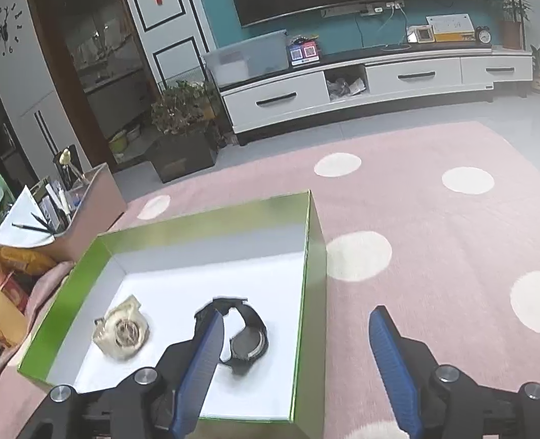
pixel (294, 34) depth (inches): 69.5
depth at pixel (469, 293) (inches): 8.7
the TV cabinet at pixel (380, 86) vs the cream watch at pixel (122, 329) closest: cream watch
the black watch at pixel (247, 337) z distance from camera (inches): 9.9
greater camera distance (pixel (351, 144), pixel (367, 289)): pixel (351, 144)
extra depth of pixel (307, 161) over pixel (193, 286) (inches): 6.4
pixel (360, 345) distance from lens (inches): 8.8
